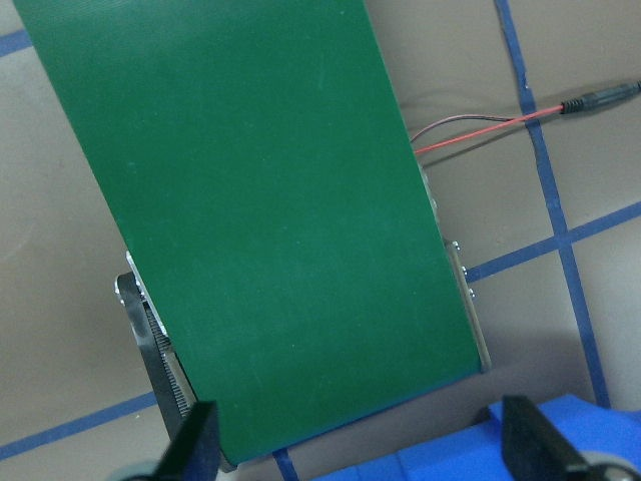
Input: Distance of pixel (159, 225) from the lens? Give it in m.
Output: 0.226 metres
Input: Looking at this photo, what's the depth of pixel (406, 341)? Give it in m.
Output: 0.249 metres
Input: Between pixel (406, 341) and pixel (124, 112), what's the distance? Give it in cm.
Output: 18.0 centimetres
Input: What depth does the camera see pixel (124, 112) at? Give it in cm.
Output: 21.5 centimetres
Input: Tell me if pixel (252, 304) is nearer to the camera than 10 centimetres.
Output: No
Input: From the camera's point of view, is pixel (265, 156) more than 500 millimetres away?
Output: No
